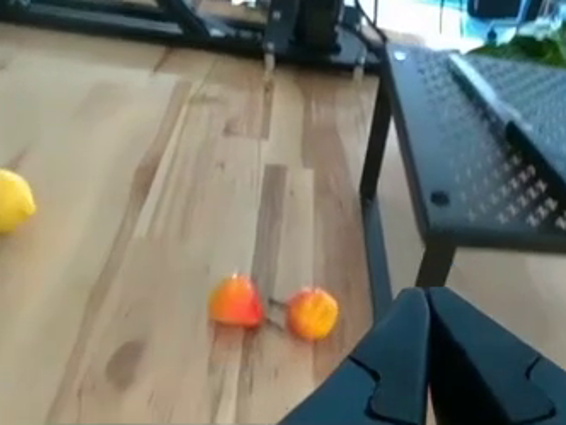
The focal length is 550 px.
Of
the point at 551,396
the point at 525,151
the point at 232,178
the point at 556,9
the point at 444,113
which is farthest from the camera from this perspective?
the point at 556,9

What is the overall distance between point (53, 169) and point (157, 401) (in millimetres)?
238

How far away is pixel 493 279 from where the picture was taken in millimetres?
417

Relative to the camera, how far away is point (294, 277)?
0.404m

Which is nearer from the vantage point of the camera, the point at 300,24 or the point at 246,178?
the point at 246,178

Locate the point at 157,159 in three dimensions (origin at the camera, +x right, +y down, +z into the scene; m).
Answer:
(-0.105, -0.046, 0.503)

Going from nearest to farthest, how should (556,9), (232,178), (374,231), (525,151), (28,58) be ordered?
(525,151) → (374,231) → (232,178) → (28,58) → (556,9)

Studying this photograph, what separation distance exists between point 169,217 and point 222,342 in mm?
126

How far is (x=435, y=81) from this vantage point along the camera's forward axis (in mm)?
373

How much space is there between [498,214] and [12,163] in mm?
388

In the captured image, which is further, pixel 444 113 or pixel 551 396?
pixel 444 113

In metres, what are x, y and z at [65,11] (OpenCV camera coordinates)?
(-0.247, -0.234, 0.693)

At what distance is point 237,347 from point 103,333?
0.262ft

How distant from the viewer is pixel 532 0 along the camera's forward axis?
2.476 metres

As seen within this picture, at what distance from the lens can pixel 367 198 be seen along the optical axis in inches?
18.97

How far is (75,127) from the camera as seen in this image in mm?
531

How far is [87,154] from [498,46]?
40.0 centimetres

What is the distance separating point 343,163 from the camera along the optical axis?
527 mm

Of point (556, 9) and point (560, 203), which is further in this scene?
point (556, 9)

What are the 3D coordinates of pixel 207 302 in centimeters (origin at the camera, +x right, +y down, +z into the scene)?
(-4.8, 6.0, 38.0)

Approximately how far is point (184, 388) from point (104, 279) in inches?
4.06

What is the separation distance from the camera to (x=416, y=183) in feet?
0.903

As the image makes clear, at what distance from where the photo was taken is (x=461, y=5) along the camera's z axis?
11.073 ft
